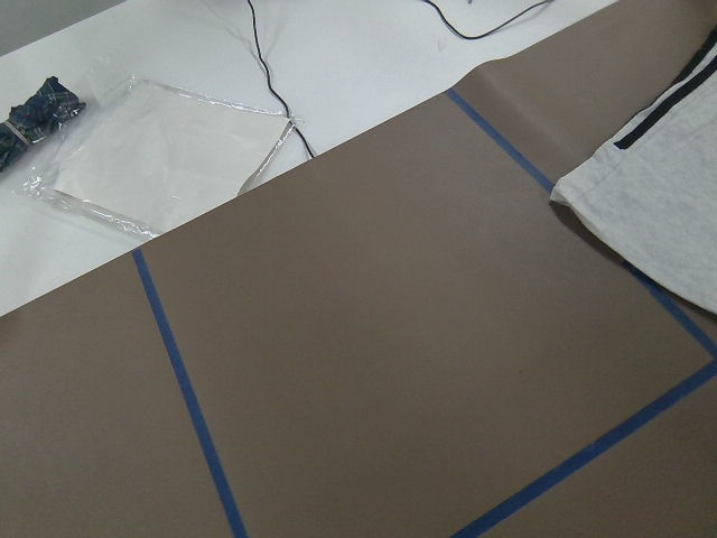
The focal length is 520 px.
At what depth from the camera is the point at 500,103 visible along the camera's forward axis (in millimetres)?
602

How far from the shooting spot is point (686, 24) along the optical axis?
631 millimetres

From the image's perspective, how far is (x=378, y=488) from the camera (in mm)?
408

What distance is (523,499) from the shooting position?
39.1 cm

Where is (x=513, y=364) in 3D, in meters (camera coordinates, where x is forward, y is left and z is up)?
(0.445, -0.132, -0.079)

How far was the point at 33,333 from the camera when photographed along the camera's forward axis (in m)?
0.523

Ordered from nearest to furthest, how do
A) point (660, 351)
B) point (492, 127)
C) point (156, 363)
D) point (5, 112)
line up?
point (660, 351)
point (156, 363)
point (492, 127)
point (5, 112)

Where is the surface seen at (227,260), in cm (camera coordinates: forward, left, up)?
(53.8, 13.5, 1.2)

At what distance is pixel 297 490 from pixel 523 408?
0.636 ft

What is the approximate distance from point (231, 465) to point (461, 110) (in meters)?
0.448

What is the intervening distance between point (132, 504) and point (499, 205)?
16.94 inches

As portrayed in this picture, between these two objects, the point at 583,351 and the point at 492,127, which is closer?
the point at 583,351

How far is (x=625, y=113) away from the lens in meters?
0.572

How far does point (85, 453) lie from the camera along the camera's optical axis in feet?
1.484

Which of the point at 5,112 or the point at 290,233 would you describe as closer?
the point at 290,233

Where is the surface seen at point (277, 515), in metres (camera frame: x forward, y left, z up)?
(0.407, 0.064, -0.190)

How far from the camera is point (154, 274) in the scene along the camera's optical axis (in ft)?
1.777

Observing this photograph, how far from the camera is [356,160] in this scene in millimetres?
586

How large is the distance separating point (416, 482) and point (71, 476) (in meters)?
0.293

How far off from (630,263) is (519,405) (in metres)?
0.174

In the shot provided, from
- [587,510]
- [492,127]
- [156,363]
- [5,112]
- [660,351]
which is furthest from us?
[5,112]

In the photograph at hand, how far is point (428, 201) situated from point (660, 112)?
272mm

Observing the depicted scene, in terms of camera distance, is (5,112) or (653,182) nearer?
(653,182)
